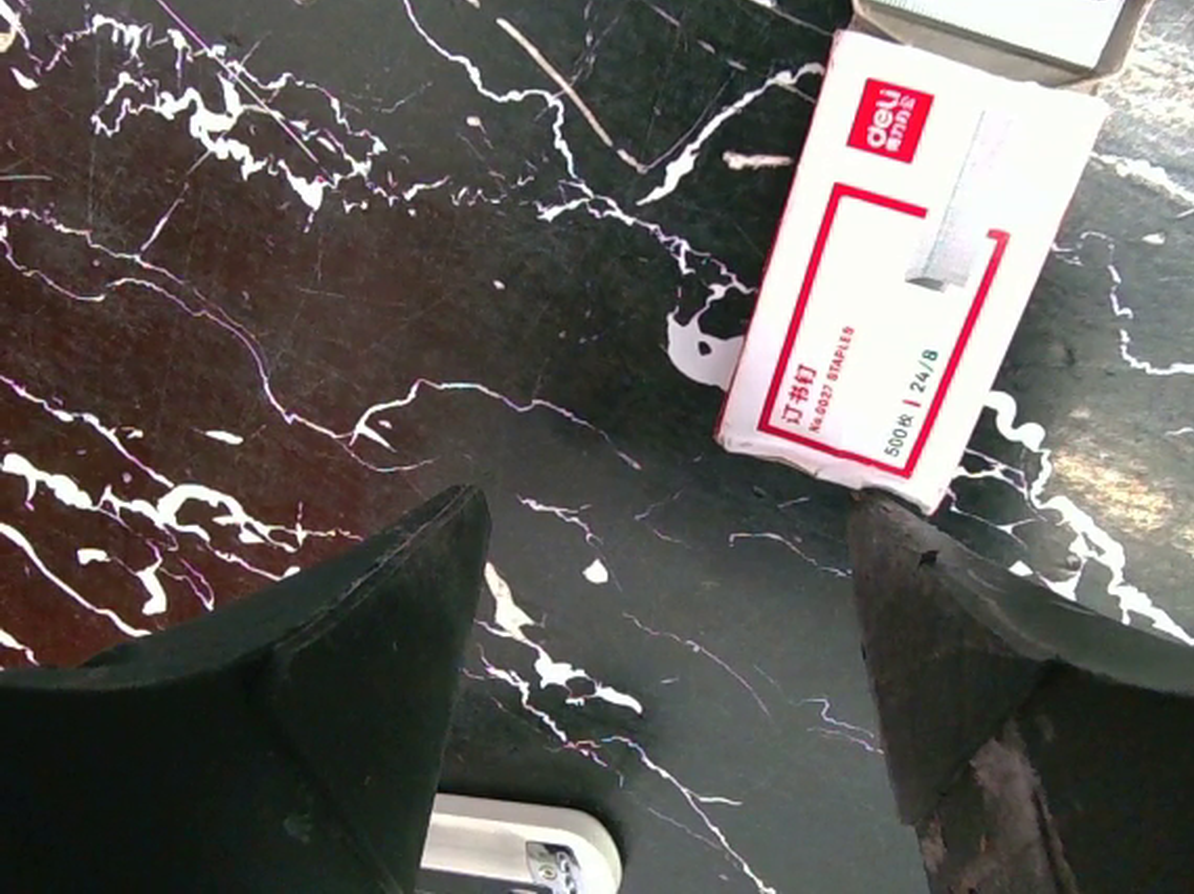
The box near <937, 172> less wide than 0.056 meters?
yes
